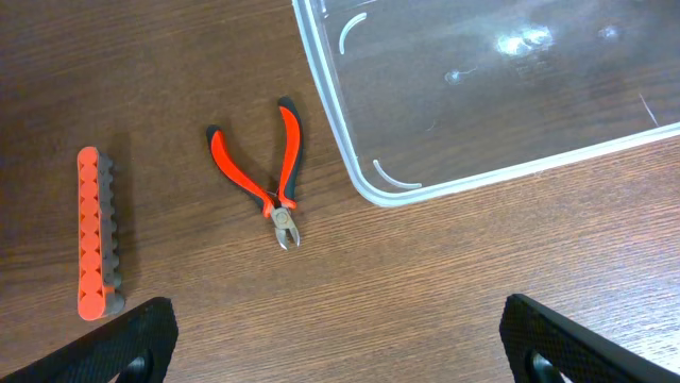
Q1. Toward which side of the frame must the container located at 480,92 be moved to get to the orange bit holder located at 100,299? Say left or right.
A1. Left.

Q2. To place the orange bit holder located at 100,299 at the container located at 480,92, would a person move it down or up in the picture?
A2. Up.

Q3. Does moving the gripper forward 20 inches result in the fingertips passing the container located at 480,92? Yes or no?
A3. Yes.

